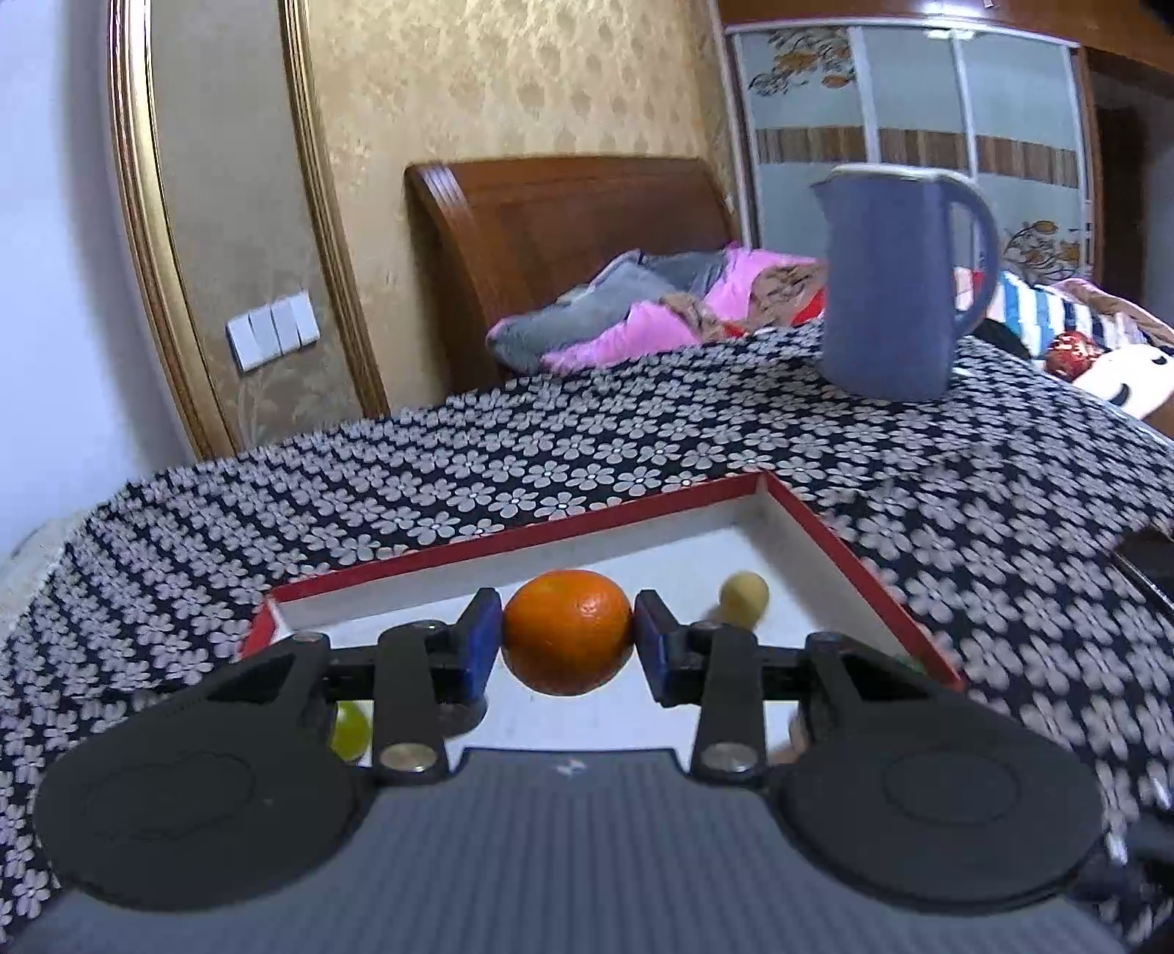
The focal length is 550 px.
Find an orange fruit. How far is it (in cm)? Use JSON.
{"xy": [564, 627], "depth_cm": 13.7}
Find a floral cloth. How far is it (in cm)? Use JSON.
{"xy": [988, 501], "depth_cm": 30.7}
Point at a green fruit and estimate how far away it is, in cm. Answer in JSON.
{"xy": [352, 726], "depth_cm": 21.6}
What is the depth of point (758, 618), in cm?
25.5
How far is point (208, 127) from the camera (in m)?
0.644
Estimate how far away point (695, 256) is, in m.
1.760
